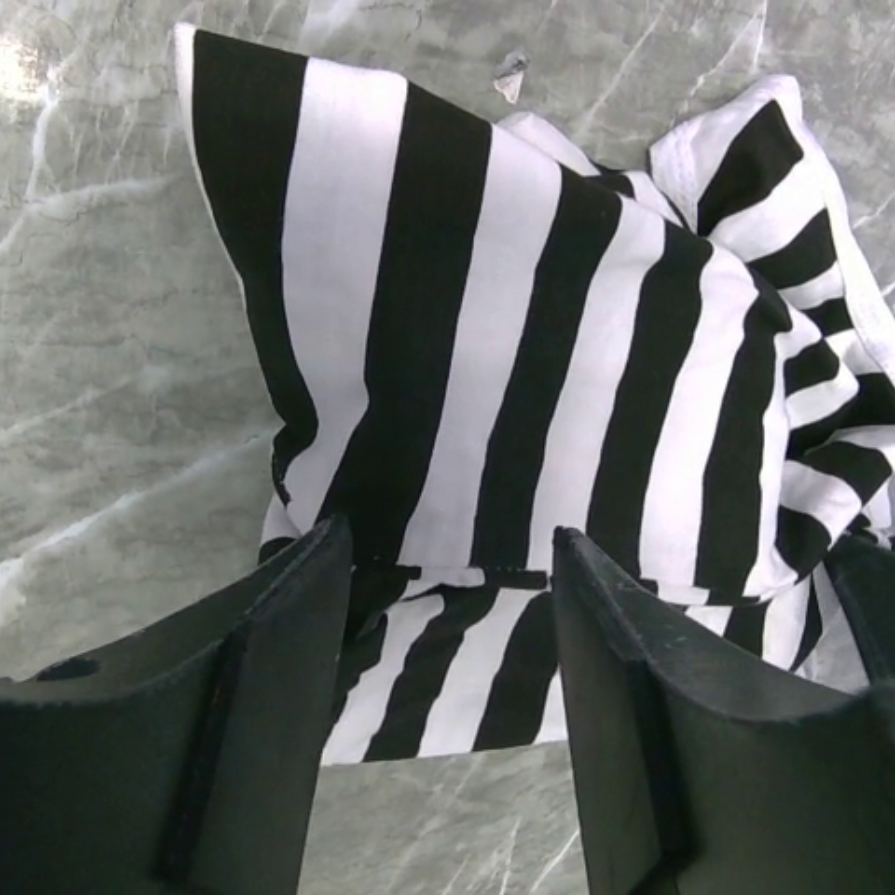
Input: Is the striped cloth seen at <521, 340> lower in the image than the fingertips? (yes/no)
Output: no
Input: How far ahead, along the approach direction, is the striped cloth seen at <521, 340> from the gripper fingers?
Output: 1.7 inches
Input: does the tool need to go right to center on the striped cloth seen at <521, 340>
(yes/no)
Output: yes
